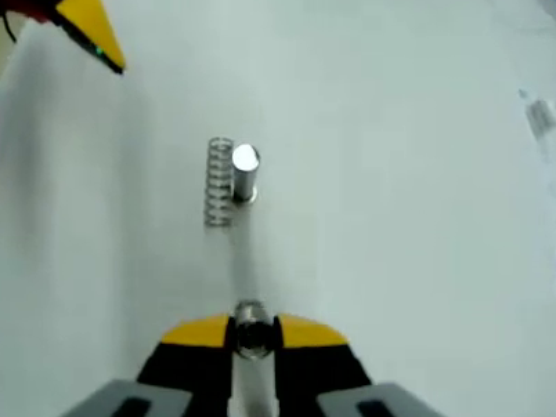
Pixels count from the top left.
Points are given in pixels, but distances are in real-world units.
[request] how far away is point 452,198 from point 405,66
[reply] 4.8 in
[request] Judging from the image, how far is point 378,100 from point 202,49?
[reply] 5.6 in
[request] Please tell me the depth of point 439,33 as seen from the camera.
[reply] 9.5 in
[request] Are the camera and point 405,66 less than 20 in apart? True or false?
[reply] true
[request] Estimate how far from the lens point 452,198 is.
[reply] 7.7 in
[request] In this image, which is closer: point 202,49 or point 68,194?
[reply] point 68,194
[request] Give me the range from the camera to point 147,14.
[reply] 7.7 in
